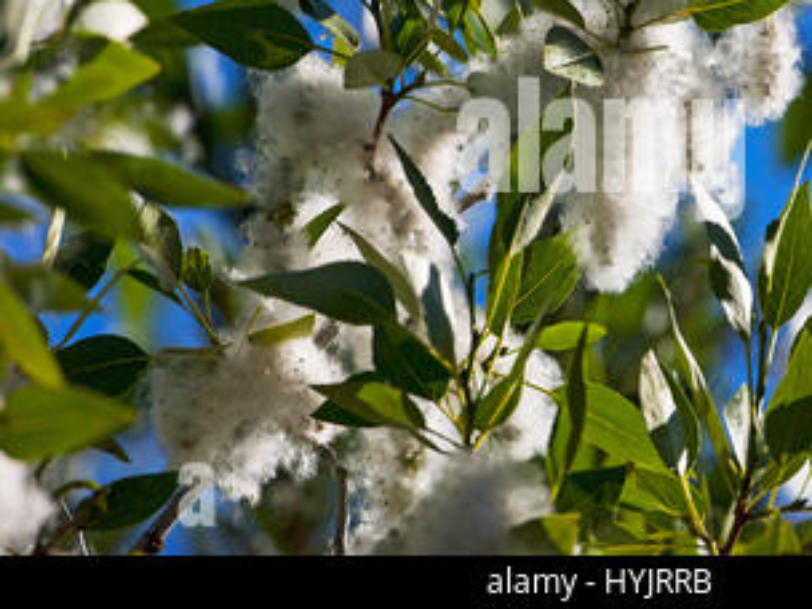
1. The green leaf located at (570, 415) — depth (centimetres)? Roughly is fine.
Maybe 58cm.
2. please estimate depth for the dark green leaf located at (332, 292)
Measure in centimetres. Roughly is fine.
Looks like 58cm.
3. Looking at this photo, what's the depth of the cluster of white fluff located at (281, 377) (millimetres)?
About 658mm from the camera.
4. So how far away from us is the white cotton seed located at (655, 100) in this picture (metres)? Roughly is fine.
It's roughly 0.66m from the lens.
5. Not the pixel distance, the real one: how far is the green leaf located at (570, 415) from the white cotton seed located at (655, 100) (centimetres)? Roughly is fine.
13cm
